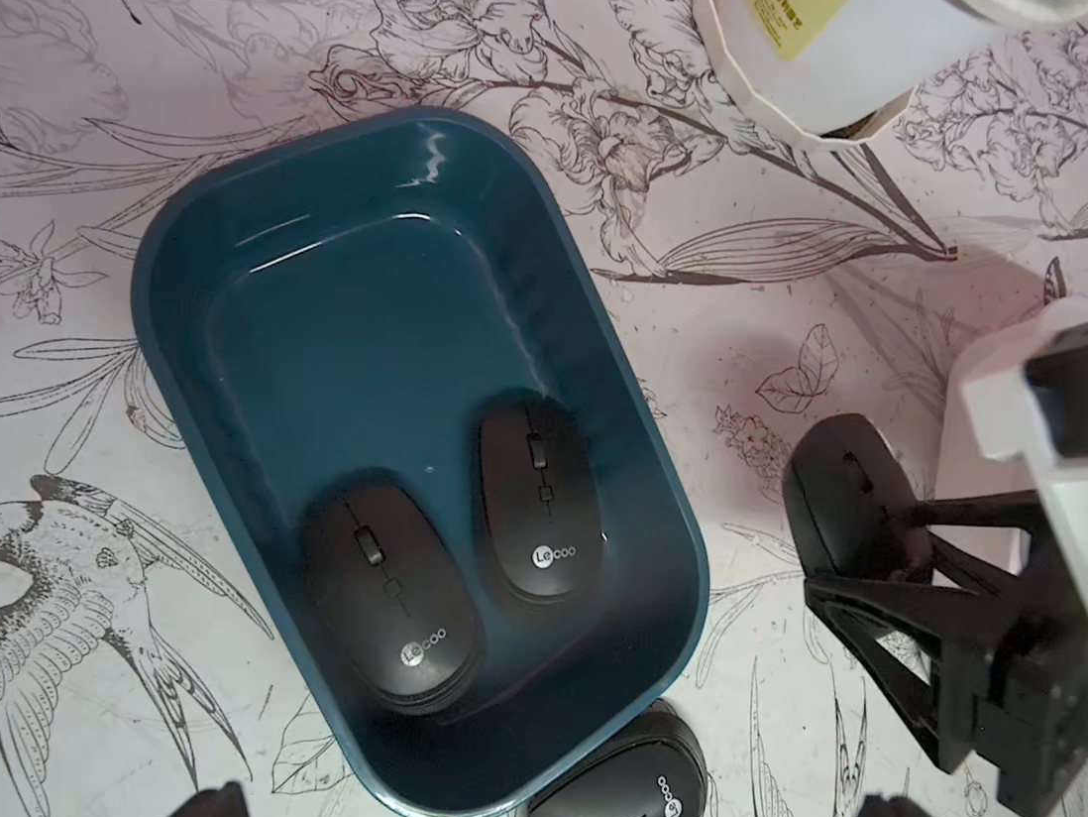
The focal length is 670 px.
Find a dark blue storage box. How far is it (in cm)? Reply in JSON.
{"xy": [361, 278], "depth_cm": 31.1}
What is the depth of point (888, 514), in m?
0.283
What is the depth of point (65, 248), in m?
0.274
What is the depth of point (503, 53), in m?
0.349
